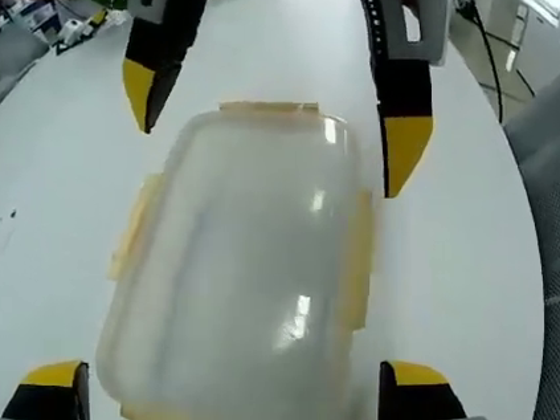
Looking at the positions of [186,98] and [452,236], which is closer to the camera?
[452,236]

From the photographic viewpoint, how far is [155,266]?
0.627 ft

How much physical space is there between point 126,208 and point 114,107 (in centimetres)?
18.8

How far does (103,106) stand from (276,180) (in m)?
0.295

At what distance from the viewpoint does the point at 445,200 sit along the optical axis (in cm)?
20.6

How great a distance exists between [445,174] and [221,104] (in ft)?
0.765

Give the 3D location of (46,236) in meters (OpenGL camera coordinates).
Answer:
(-0.244, -0.022, -0.220)

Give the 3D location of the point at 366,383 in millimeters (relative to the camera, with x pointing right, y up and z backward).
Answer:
(57, -105, -145)

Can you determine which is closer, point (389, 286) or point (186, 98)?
point (389, 286)

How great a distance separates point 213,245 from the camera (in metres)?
0.196

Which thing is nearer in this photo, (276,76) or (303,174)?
(303,174)

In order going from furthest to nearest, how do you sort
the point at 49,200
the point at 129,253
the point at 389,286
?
the point at 49,200
the point at 129,253
the point at 389,286

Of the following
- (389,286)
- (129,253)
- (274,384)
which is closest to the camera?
(274,384)

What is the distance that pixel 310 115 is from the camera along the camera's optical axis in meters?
0.257

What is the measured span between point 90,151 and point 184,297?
0.754ft

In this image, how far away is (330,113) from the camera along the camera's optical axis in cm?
26.3

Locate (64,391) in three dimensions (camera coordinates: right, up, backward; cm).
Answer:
(-6.8, -5.8, -5.6)

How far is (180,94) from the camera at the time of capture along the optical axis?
305 millimetres

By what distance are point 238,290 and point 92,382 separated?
5.52 inches

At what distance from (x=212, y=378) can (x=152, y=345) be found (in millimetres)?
49

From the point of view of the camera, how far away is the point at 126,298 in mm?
182

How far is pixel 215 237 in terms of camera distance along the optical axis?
7.85 inches

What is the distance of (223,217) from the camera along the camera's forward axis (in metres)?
0.208
